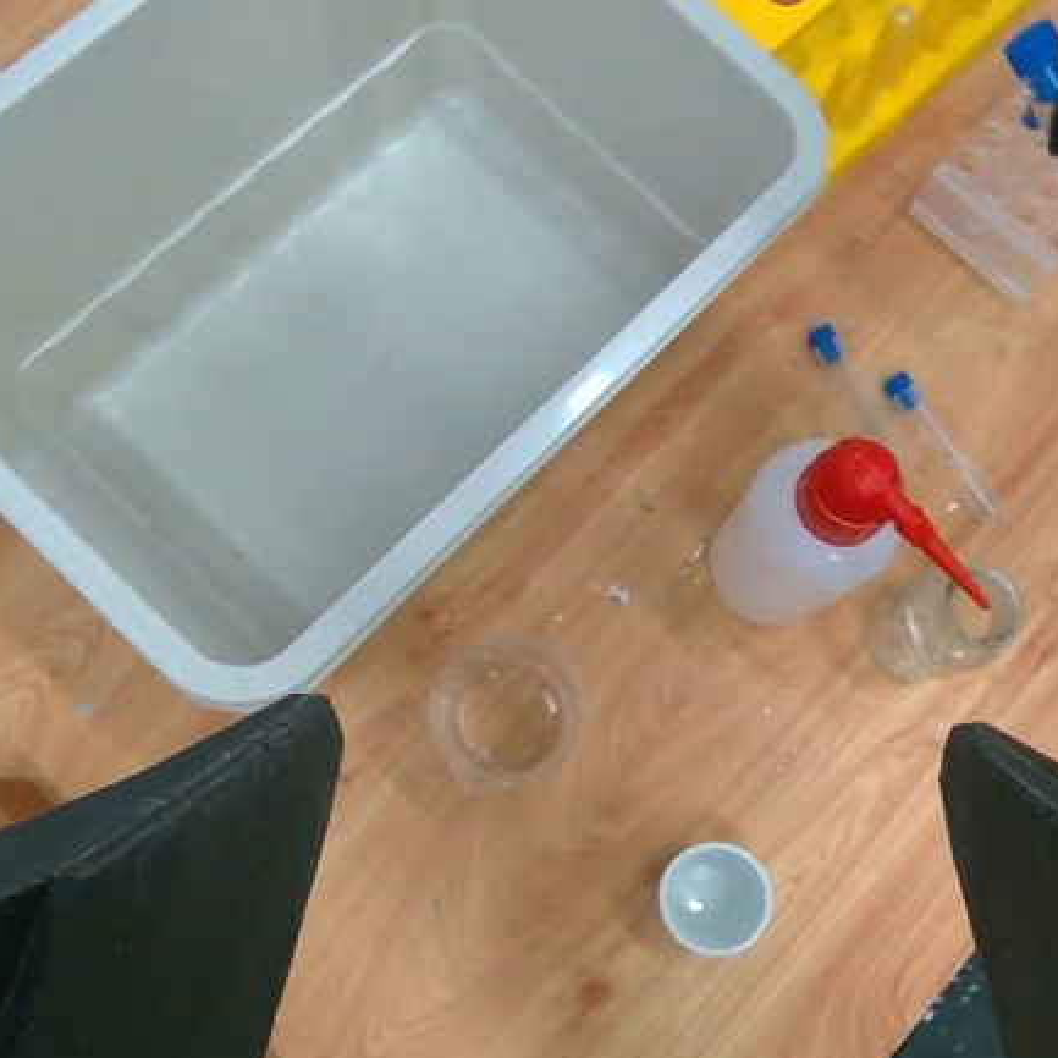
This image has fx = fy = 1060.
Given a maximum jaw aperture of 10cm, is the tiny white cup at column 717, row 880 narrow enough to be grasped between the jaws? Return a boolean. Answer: True
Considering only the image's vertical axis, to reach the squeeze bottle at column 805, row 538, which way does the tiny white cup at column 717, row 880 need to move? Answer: up
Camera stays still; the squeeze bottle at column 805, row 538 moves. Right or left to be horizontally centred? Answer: left
